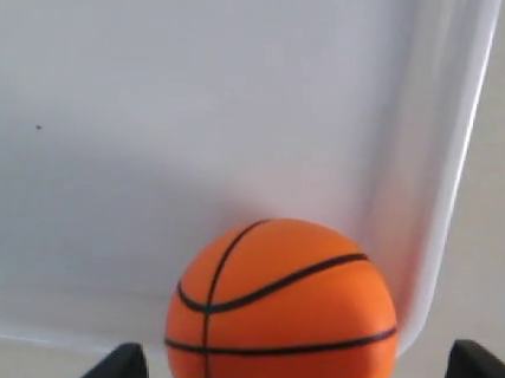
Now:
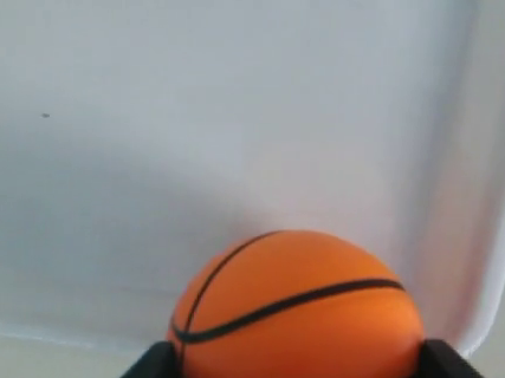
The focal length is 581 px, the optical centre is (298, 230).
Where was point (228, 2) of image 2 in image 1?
[205, 43]
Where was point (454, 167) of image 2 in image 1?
[392, 189]
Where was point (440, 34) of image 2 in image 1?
[381, 79]
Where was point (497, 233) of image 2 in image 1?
[428, 247]
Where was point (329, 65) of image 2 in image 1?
[289, 99]
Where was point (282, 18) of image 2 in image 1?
[250, 58]
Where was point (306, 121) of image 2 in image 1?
[268, 145]
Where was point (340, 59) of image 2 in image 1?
[298, 95]
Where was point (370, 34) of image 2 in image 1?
[324, 76]
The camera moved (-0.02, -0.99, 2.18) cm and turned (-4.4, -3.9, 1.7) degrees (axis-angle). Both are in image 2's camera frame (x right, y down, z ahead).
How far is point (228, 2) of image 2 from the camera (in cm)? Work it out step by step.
Same point in image 1: (205, 43)
Lens distortion: small
Without the rotation = (205, 43) rotated by (4.4, 3.9, -1.7) degrees = (237, -3)
Shift in x = 237 − 228 = 9 px, too small to triangulate
Depth by eye ≈ 13.3 cm
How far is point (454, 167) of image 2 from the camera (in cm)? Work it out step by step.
Same point in image 1: (392, 189)
Lens distortion: small
Without the rotation = (392, 189) rotated by (4.4, 3.9, -1.7) degrees = (432, 140)
Shift in y = 140 − 167 = -27 px
Pixels from centre = 140 − 230 = -90 px
Depth = (focal length × move down − pixels from centre × move ahead) / shift = (581 × (-0.99) − (-90) × 2.18) / (-27) = (-575.19 − (-196.2)) / (-27) = -378.99 / (-27) = 14.0 cm
